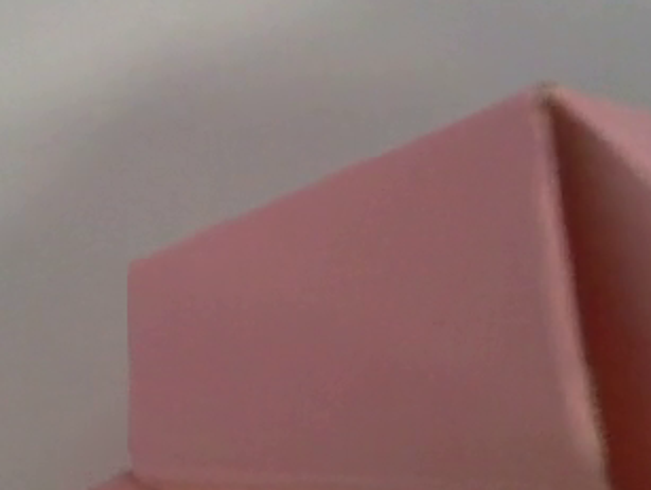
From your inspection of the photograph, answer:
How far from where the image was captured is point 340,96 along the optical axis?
0.949ft

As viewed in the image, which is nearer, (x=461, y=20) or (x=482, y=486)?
(x=482, y=486)

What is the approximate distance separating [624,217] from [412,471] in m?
0.037

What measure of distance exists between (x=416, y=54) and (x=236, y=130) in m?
0.085

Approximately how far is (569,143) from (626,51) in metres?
0.293

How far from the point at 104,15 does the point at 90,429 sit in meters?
0.138

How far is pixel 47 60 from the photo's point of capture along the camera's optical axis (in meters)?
0.250

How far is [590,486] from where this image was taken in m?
0.085

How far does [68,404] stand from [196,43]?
0.131 m

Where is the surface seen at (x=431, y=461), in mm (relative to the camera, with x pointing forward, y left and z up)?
(99, -12, -25)

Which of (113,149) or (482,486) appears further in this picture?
(113,149)

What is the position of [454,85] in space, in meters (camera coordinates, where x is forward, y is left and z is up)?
(0.314, -0.047, 0.058)

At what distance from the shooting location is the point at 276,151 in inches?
10.54

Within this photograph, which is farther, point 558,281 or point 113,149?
point 113,149

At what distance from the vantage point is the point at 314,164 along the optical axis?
27.1 centimetres

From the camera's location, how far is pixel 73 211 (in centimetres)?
22.9

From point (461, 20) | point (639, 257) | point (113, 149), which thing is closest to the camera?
point (639, 257)

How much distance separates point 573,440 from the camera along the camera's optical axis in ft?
0.284

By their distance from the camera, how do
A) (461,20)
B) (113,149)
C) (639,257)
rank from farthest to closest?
(461,20) → (113,149) → (639,257)

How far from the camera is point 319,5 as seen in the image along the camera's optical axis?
0.307 m

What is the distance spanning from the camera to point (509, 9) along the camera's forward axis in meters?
0.348

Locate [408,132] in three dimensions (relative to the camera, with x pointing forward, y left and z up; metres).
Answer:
(0.294, -0.028, 0.039)

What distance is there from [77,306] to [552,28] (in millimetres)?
232
